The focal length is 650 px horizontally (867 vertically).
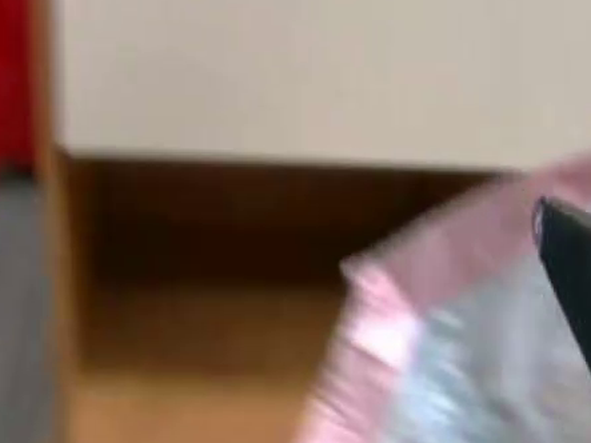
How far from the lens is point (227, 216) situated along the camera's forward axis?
2.621 ft

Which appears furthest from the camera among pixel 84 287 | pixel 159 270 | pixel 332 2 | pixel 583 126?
pixel 159 270

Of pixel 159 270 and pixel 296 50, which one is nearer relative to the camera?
pixel 296 50

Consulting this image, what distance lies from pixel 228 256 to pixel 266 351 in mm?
129

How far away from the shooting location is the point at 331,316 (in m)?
0.69

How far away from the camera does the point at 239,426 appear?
56.5 cm

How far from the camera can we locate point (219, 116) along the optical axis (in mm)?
407

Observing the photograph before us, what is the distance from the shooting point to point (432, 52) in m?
0.42

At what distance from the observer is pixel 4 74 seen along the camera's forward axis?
2.745 feet

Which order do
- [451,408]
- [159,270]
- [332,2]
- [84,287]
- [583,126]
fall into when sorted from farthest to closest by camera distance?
[159,270], [84,287], [583,126], [332,2], [451,408]

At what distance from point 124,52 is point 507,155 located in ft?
0.84

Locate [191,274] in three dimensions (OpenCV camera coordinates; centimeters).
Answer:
(-11.5, 4.3, 71.0)

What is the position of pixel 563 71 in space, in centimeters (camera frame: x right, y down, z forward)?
(16.7, -7.2, 43.9)

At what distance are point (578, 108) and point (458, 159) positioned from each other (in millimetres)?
79

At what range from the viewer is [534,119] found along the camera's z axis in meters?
0.45

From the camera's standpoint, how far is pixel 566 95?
0.45 meters

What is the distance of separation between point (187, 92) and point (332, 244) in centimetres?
41.7

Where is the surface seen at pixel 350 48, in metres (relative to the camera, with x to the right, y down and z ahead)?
(0.032, -0.079, 0.405)

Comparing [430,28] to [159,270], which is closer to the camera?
[430,28]

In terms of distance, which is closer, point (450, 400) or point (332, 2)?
point (450, 400)

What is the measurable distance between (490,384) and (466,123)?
19.5cm

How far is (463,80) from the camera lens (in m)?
0.43

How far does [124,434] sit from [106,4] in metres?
0.29
